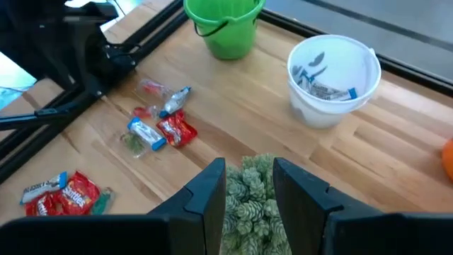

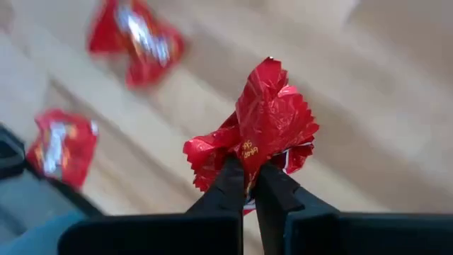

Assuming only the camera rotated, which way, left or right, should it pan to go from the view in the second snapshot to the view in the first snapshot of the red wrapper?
Left.
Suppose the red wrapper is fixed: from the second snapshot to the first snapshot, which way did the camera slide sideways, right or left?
Left.
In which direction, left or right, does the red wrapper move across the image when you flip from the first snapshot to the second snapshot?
Left.
